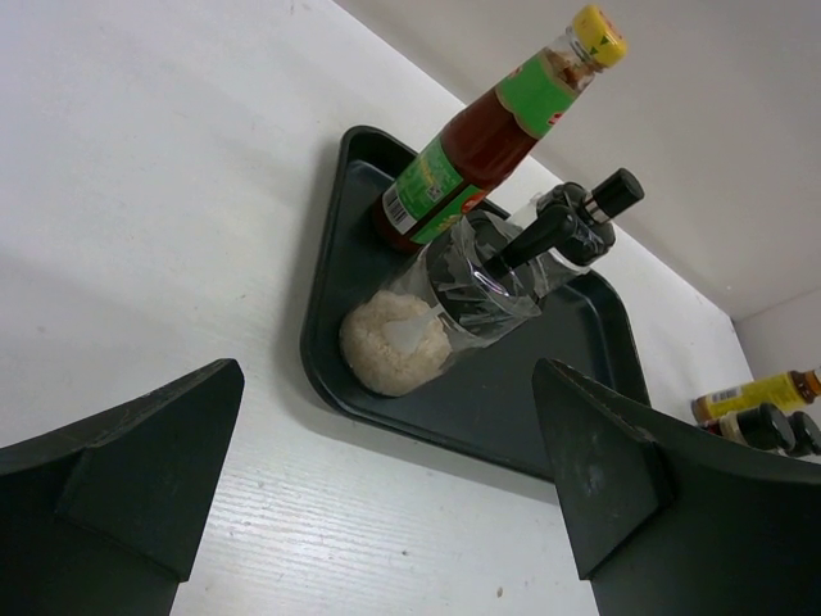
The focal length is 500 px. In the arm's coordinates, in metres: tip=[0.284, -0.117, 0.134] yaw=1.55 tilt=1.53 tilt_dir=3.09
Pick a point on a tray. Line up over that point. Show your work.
Tray: at (475, 411)
Where the gripper would land: (226, 478)
Error right in the image ~ 0.158 m
Error up in the image ~ 0.077 m
Image right, in the arm's axes = (cos(yaw), sin(yaw)) = (cos(1.55), sin(1.55)) = (0.021, 1.000)
Image up, in the arm's axes = (-sin(yaw), cos(yaw)) = (-1.000, 0.021)
Move = error right * image right + error up * image up = 0.158 * (0.021, 1.000) + 0.077 * (-1.000, 0.021) = (-0.074, 0.160) m
Goal = tip + move = (0.284, -0.117) + (-0.074, 0.160) = (0.210, 0.043) m
Length of the move = sqrt((-0.074)**2 + 0.160**2) = 0.176 m
Lined up already (within 0.02 m)? 0.176 >= 0.02, so no
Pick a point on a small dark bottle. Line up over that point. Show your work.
Small dark bottle: at (762, 429)
Where the gripper would land: (226, 478)
Error right in the image ~ 0.420 m
Error up in the image ~ 0.100 m
Image right, in the arm's axes = (cos(yaw), sin(yaw)) = (cos(1.55), sin(1.55)) = (0.021, 1.000)
Image up, in the arm's axes = (-sin(yaw), cos(yaw)) = (-1.000, 0.021)
Move = error right * image right + error up * image up = 0.420 * (0.021, 1.000) + 0.100 * (-1.000, 0.021) = (-0.091, 0.422) m
Goal = tip + move = (0.284, -0.117) + (-0.091, 0.422) = (0.193, 0.305) m
Length of the move = sqrt((-0.091)**2 + 0.422**2) = 0.432 m
Lined up already (within 0.02 m)? 0.432 >= 0.02, so no
